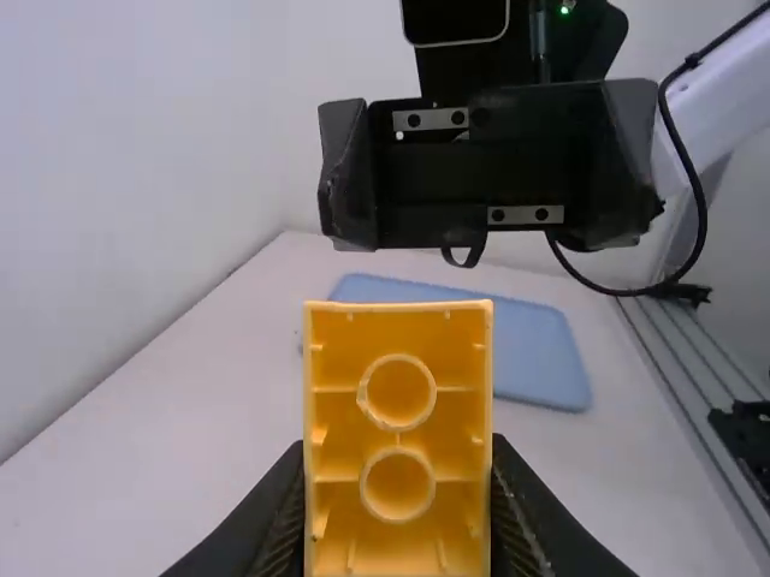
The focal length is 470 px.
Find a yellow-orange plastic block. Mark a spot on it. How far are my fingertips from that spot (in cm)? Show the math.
Where the fingertips would meet: pixel (397, 463), depth ~ 9.5 cm
Yellow-orange plastic block: pixel (457, 415), depth ~ 8.2 cm
Ahead = object depth - fingertip depth = 8.2 - 9.5 = -1.3 cm
Right of the fingertips ~ 1.0 cm
Down from the fingertips ~ -1.3 cm
Total distance = sqrt(ahead**2 + right**2 + down**2) = sqrt((-1.3)**2 + 1.0**2 + (-1.3)**2) = 2.1 cm
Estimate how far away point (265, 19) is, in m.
0.776
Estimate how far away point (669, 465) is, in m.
0.510
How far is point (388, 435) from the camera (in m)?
0.082
